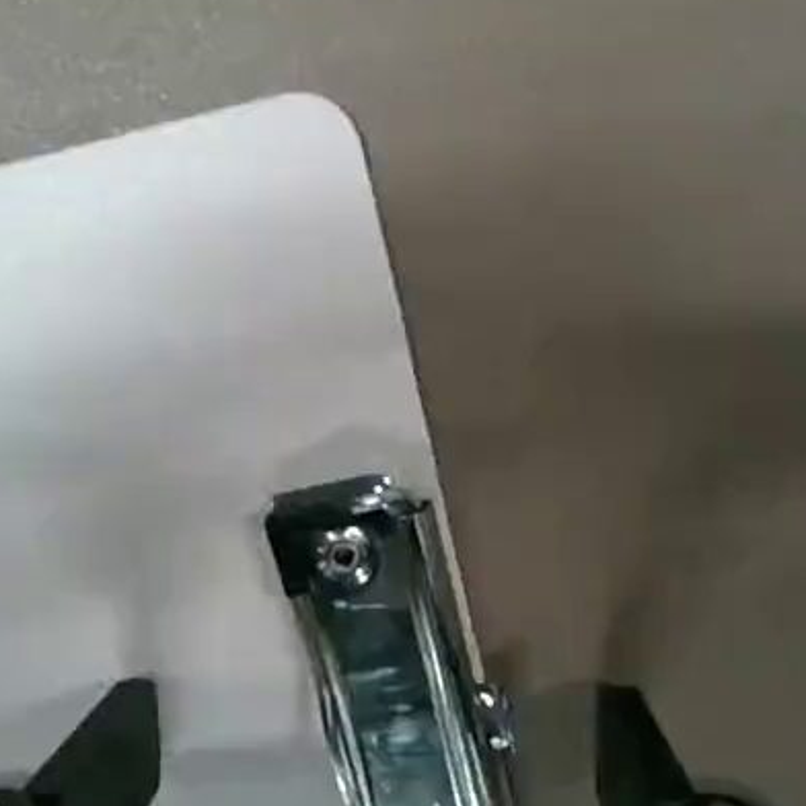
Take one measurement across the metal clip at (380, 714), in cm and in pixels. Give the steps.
Actual size ~ 3.0 cm
Endpoints: (324, 731), (486, 685)
Size in the image = sqrt((486 - 324)**2 + (731 - 685)**2) = 168 px
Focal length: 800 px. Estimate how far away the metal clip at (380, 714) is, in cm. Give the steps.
Distance = focal length * actual size / size in the image = 800 * 3.0 / 168 = 14.3 cm
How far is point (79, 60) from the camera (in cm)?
12.3
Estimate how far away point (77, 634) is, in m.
0.147
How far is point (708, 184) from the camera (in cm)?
12.7
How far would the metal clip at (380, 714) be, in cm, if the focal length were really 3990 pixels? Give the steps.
Distance = focal length * actual size / size in the image = 3990 * 3.0 / 168 = 71.2 cm
